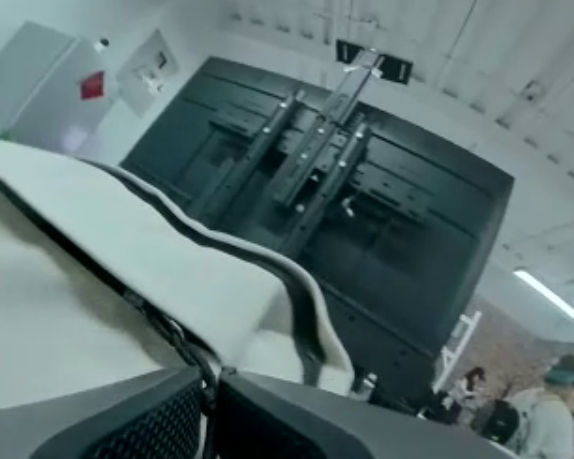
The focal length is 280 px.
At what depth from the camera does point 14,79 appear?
893 mm

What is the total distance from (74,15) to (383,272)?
2.247 meters

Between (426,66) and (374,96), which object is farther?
(374,96)

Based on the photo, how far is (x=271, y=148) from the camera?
750mm

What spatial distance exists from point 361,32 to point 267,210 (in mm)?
2058

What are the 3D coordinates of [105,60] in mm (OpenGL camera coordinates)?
(-1252, 1256, -1583)

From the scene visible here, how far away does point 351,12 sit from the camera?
1.874 meters

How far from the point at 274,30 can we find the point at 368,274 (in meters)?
2.572

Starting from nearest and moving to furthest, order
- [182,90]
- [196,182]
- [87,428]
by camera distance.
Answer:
[87,428]
[196,182]
[182,90]

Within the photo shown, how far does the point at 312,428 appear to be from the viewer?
6.9 centimetres

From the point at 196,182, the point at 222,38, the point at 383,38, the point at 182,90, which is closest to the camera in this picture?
the point at 196,182

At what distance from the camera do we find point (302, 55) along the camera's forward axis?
2.302m

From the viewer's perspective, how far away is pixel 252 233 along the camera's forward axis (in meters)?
0.752

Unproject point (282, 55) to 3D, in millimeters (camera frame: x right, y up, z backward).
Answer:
(19, 1619, -2423)

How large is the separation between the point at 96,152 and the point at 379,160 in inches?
82.61

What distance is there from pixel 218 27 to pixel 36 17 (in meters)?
1.740

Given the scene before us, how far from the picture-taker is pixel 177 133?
94.1 centimetres

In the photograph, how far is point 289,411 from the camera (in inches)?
3.04

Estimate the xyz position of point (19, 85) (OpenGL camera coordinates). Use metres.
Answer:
(-1.262, 0.730, -0.892)

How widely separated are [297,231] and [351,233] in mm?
184

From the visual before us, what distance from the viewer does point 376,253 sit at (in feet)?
2.440

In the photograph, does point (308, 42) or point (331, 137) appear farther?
point (308, 42)

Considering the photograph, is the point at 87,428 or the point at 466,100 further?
the point at 466,100
